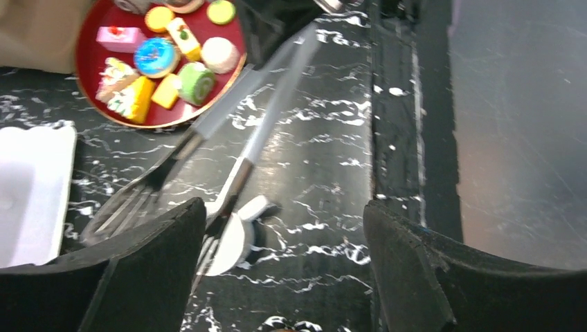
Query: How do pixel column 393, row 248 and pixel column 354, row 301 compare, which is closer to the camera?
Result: pixel column 393, row 248
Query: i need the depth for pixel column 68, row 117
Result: 513 millimeters
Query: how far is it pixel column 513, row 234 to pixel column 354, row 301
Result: 241 millimeters
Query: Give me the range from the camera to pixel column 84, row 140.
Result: 502 millimeters
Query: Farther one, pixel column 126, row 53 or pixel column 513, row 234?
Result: pixel column 126, row 53
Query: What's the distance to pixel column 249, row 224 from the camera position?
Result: 420 millimeters
